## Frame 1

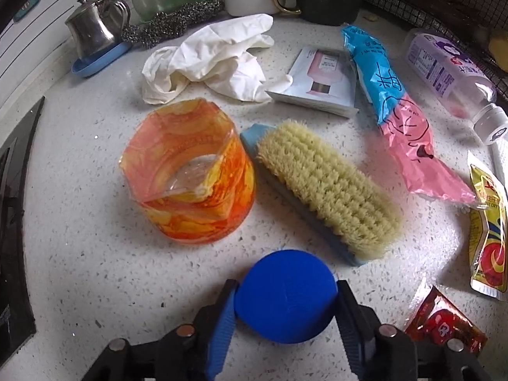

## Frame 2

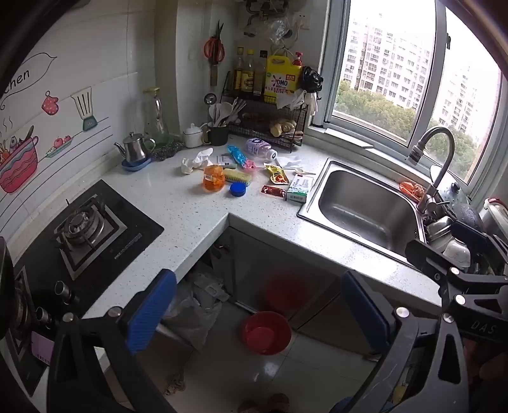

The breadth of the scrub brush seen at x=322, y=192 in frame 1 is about 0.037 m.
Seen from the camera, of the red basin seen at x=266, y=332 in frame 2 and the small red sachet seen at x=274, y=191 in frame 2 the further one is the red basin.
